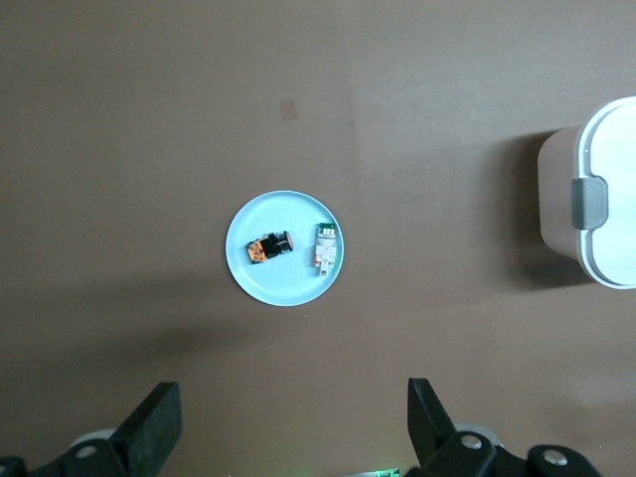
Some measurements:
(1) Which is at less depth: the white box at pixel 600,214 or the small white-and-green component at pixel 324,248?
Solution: the white box
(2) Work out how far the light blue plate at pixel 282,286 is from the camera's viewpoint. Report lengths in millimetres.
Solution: about 628 mm
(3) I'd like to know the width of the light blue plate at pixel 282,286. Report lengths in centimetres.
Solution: about 18.8 cm
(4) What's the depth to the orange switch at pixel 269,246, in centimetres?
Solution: about 59.1 cm
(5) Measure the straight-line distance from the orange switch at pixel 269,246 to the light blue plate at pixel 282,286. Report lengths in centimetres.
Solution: about 7.6 cm
